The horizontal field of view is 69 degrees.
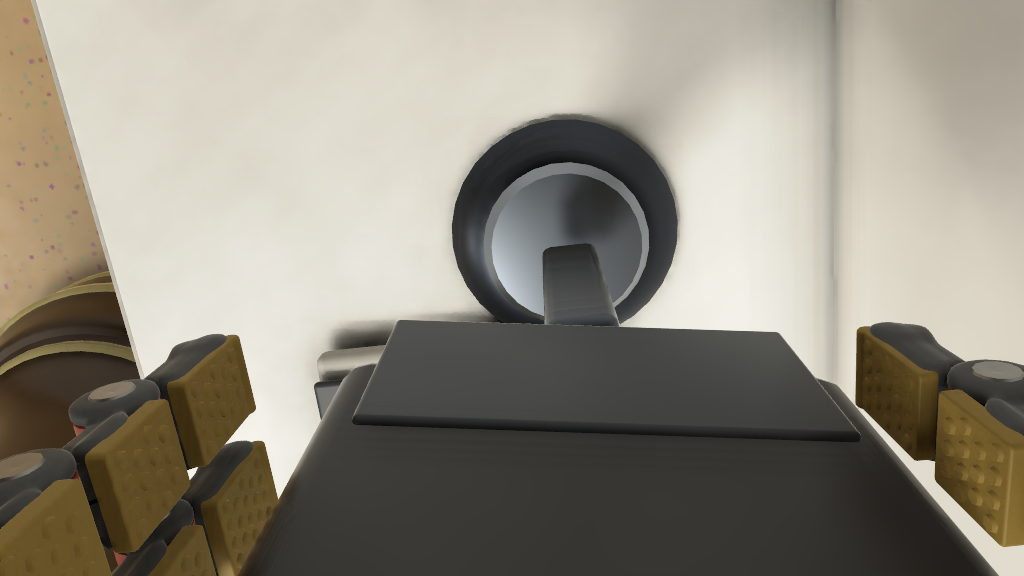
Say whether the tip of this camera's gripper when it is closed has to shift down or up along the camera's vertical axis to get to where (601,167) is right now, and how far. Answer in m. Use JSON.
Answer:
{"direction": "up", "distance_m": 0.079}

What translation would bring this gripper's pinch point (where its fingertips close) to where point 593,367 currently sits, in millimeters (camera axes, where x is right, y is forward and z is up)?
(12, 21, 4)

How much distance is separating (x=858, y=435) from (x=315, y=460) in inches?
4.48

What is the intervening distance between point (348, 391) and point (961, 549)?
0.128 metres

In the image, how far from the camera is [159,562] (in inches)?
5.14

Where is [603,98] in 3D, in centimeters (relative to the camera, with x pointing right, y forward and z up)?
(4.3, 35.0, 8.8)

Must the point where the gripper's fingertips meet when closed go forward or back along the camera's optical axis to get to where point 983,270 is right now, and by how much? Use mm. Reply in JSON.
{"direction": "forward", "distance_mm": 73}

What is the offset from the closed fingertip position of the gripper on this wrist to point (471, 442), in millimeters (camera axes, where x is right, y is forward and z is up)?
(-17, -11, -9)

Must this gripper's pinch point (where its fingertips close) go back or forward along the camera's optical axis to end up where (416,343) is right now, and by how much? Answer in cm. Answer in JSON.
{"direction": "forward", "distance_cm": 3.2}

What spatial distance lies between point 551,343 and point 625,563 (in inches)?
3.35

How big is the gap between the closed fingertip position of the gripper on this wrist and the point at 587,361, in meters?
0.027

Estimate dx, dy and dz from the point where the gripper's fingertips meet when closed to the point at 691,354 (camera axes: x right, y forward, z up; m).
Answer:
(0.038, 0.030, 0.006)

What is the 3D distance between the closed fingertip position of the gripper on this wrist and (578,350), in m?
0.032

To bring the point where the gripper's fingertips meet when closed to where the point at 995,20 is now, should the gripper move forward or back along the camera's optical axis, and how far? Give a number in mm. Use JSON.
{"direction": "forward", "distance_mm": 53}

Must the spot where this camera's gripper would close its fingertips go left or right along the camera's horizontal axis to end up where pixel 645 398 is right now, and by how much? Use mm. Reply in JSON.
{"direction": "right", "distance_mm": 22}

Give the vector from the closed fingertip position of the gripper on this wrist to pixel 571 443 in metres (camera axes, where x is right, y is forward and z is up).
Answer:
(0.004, -0.010, -0.009)

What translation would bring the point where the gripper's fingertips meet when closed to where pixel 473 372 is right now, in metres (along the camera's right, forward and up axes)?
(-0.018, 0.016, 0.003)

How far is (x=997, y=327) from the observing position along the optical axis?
23.6cm

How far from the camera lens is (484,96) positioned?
351mm

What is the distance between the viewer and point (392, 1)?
0.339 m
